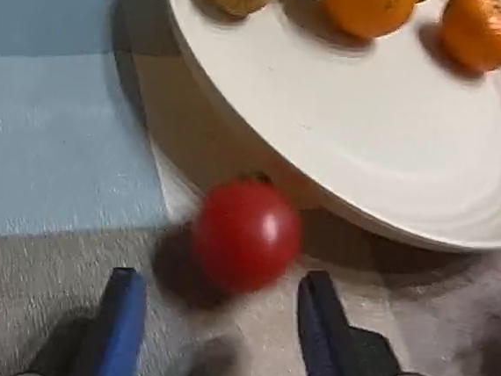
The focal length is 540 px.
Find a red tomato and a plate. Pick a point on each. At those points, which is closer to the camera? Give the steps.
Red tomato: at (246, 232), depth ≈ 13.2 cm
Plate: at (442, 157), depth ≈ 20.6 cm
Compare the depths: 13.2 < 20.6
Closer: red tomato
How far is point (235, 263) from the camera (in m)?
0.13
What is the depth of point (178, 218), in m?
0.16
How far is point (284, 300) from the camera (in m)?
0.15
